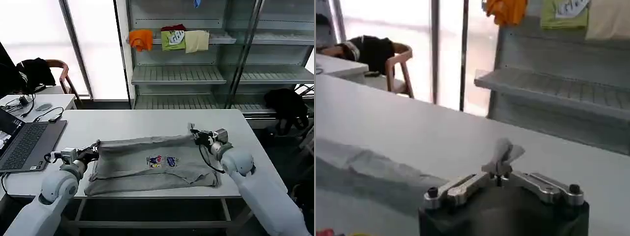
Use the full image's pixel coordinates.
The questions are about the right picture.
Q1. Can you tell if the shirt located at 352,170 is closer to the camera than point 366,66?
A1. Yes.

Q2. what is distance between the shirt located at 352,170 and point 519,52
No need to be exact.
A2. 120 cm.

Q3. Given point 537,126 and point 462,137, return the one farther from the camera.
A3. Point 537,126.

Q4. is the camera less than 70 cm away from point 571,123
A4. No.

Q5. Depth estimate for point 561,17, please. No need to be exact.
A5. 85 cm.

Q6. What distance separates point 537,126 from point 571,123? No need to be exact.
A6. 22 cm.

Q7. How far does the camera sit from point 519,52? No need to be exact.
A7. 134 cm.

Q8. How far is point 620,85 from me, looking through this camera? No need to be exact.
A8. 114 cm.

